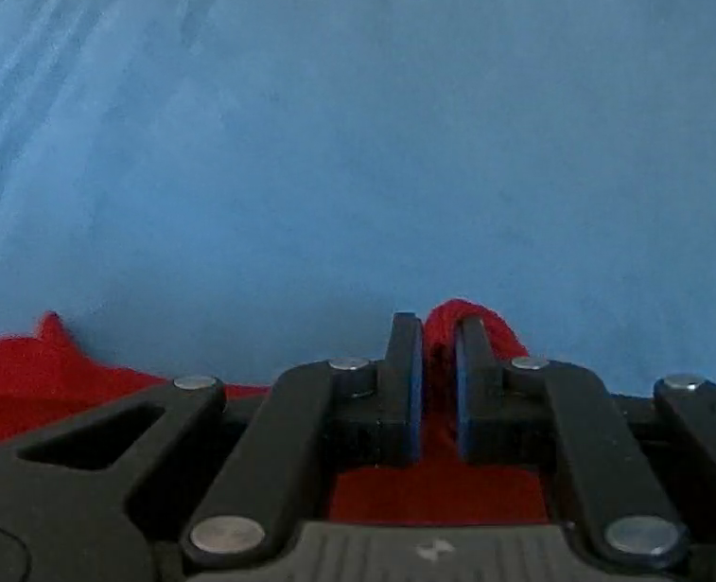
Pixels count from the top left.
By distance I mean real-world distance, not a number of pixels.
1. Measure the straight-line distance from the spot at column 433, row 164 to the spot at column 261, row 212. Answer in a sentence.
The spot at column 433, row 164 and the spot at column 261, row 212 are 7.4 centimetres apart.
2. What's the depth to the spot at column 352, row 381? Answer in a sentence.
The camera sees the spot at column 352, row 381 at a depth of 9.9 centimetres.
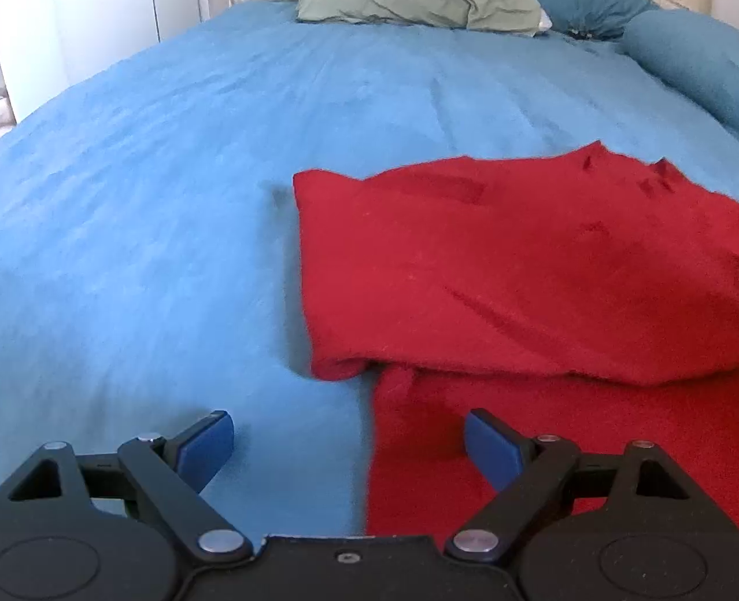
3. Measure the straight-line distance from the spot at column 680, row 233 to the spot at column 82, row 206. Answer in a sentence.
The spot at column 680, row 233 and the spot at column 82, row 206 are 42.2 centimetres apart.
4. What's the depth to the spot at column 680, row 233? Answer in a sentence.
The camera sees the spot at column 680, row 233 at a depth of 24.0 centimetres.
